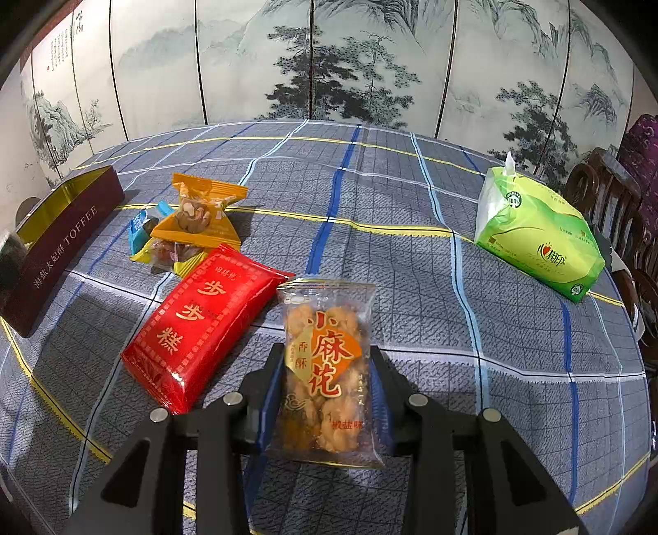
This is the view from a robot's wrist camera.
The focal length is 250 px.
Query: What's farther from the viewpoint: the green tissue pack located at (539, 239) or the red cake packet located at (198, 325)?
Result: The green tissue pack, it's more distant.
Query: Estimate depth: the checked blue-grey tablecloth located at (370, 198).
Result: Maybe 210 mm.
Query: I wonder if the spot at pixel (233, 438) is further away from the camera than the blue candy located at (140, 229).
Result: no
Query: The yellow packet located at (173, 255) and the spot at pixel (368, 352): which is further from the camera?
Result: The farther one is the yellow packet located at (173, 255).
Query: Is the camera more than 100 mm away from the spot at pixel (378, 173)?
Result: yes
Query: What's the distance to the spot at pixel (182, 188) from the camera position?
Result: I'd estimate 160 mm.
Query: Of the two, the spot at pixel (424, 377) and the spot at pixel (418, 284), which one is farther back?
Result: The spot at pixel (418, 284), by depth.
